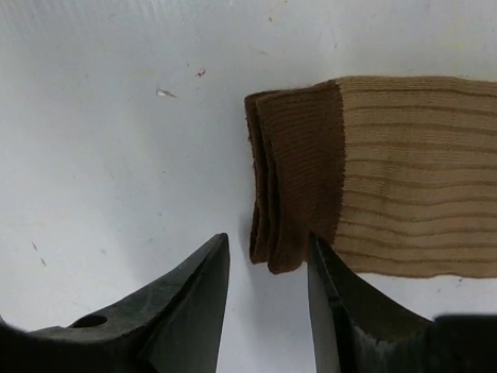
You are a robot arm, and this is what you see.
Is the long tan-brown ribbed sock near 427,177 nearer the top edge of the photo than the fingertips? Yes.
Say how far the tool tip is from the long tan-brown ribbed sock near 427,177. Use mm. It measures 62 millimeters.
